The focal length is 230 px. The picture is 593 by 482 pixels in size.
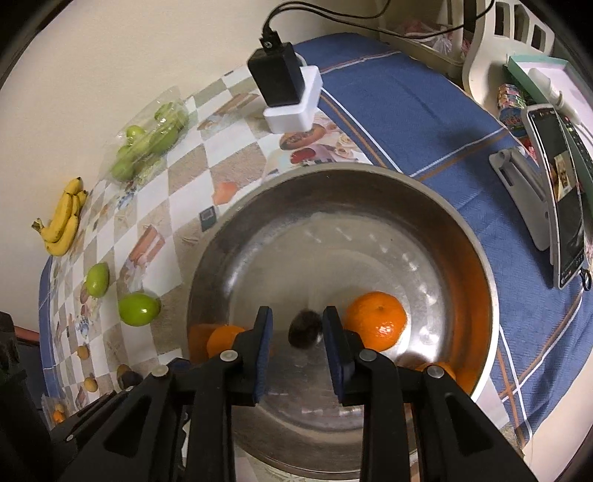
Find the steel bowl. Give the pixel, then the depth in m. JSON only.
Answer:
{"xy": [426, 192], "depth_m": 0.137}

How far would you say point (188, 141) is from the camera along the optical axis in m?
0.28

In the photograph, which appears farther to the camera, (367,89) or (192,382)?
(367,89)

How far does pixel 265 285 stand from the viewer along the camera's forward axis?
0.607ft

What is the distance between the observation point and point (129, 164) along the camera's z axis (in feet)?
0.88

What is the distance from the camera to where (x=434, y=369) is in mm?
65

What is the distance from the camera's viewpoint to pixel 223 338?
0.500 ft

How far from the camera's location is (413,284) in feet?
0.50

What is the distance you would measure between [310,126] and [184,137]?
20.7 cm

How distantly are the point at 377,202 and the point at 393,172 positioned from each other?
0.03 meters

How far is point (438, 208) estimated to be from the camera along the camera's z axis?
0.13 metres

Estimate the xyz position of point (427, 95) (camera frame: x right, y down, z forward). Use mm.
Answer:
(167, -203, 199)

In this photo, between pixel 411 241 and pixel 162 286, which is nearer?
pixel 411 241

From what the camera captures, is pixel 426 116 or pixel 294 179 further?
pixel 426 116

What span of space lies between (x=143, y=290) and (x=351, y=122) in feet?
1.01

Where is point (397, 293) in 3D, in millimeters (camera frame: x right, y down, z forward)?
(76, 29, 156)

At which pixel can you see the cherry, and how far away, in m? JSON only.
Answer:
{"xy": [305, 328], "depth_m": 0.168}

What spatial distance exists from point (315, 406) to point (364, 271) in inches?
4.42

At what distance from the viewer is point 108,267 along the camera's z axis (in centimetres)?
26.4
